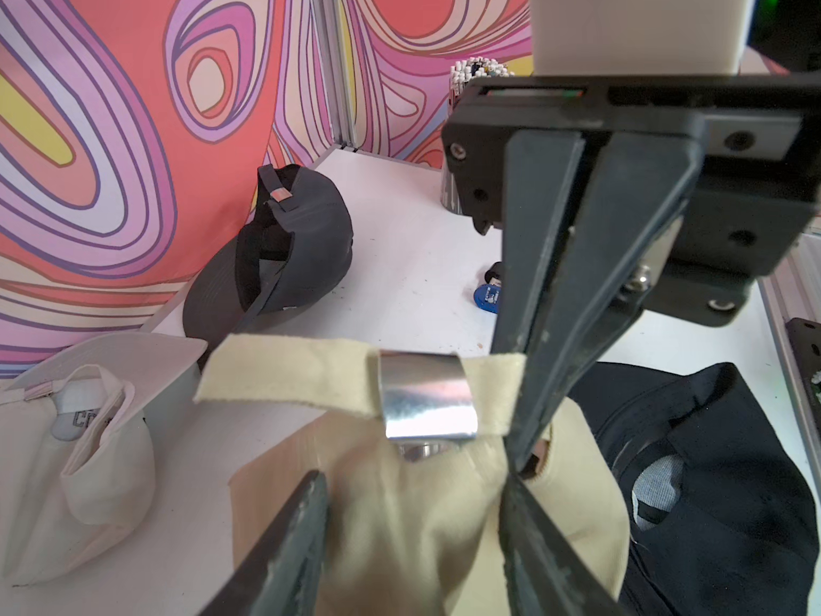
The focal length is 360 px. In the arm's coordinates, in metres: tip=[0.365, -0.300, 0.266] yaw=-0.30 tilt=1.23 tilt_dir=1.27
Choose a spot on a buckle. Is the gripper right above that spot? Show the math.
Buckle: at (426, 400)
Going straight down, the gripper lands at: (408, 492)
Error right in the picture ≈ 0.005 m
Error up in the picture ≈ 0.009 m
Picture right, in the arm's axes = (cos(yaw), sin(yaw)) = (cos(-0.30), sin(-0.30)) = (0.955, -0.296)
Picture up, in the arm's axes = (-sin(yaw), cos(yaw)) = (0.296, 0.955)
Move = error right * picture right + error up * picture up = 0.005 * (0.955, -0.296) + 0.009 * (0.296, 0.955) = (0.007, 0.007) m
Goal = tip + move = (0.365, -0.300) + (0.007, 0.007) = (0.372, -0.293) m
Length of the move = sqrt(0.007^2 + 0.007^2) = 0.010 m
Lined up (within 0.02 m)? 0.010 < 0.02, so yes
